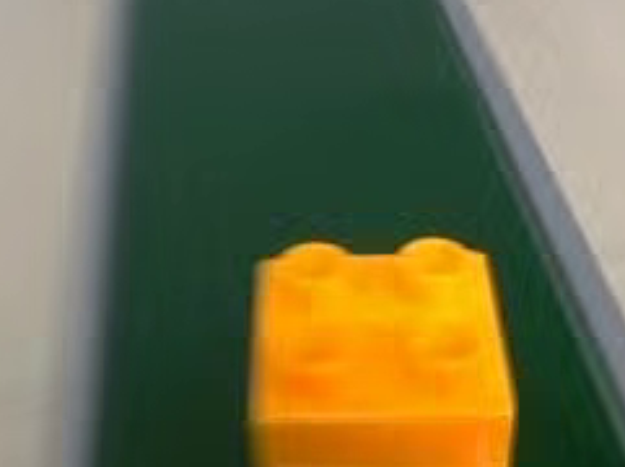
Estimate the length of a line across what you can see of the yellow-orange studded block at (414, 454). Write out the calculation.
Actual size ≈ 2.7 cm
Endpoints: (253, 460), (512, 451)
Apparent size = √((512 − 253)² + (460 − 451)²) = 259 px
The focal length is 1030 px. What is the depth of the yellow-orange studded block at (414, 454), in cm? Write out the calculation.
Distance = focal length × actual size ÷ apparent size = 1030 × 2.7 ÷ 259 = 10.7 cm
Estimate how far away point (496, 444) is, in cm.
10.5
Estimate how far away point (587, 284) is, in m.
0.167
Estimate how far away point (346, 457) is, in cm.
10.7
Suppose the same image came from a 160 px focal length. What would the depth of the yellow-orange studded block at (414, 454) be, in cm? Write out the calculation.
Distance = focal length × actual size ÷ apparent size = 160 × 2.7 ÷ 259 = 1.7 cm
